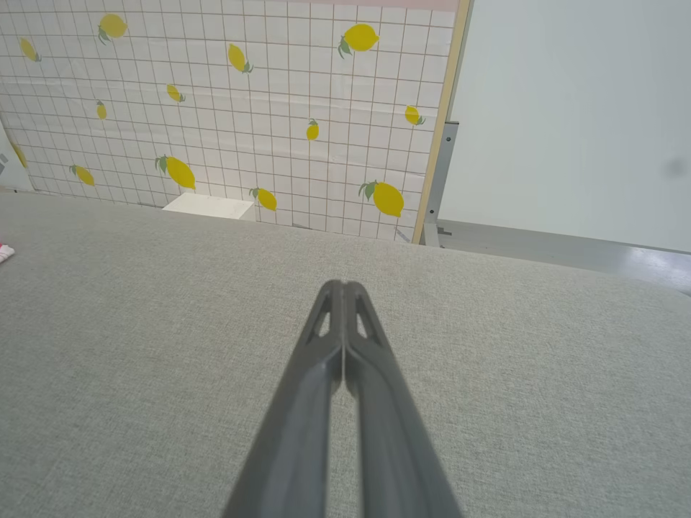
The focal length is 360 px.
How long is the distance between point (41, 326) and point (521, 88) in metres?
1.036

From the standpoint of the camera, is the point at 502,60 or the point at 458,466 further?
the point at 502,60

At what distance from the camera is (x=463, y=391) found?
25.8 centimetres

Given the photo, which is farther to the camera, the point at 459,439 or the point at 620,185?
the point at 620,185

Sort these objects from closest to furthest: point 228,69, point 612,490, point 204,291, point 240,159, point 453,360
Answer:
1. point 612,490
2. point 453,360
3. point 204,291
4. point 228,69
5. point 240,159

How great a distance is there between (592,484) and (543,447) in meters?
0.031

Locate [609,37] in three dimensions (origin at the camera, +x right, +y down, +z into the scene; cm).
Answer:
(59.9, -50.5, 80.4)

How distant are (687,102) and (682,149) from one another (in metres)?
0.116

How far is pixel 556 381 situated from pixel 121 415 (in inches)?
12.18

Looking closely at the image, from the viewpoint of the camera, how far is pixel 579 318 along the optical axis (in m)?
0.343

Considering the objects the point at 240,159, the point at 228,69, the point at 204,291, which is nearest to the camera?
the point at 204,291

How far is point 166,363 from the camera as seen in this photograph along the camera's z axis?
0.844 feet

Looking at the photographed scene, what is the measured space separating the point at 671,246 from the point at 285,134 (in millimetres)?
1135

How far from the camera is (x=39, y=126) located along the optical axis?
969mm

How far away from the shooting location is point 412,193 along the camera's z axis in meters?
0.893

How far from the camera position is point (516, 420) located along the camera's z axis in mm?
243

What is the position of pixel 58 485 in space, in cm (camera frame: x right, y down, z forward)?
(-16.2, 12.9, 18.9)

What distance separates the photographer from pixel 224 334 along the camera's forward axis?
28.4cm

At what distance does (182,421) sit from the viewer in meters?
0.224

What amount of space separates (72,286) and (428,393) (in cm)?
32.7

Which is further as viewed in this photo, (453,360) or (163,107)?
(163,107)

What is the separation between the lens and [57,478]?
0.629 feet

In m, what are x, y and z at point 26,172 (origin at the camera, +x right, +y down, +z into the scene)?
(-1.022, -0.278, 1.071)
